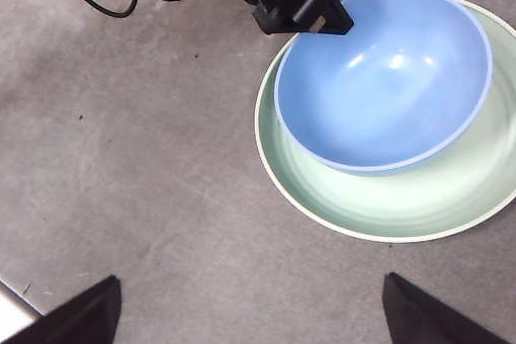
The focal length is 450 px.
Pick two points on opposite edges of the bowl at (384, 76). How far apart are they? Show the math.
True size ≈ 13.6 cm
Opposite edges: (302, 146), (471, 14)
Size in pixels = √((471 − 302)² + (146 − 14)²) = 214 px
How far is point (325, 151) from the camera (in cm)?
32.6
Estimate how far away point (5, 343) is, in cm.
8.7
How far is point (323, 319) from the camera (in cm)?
30.8
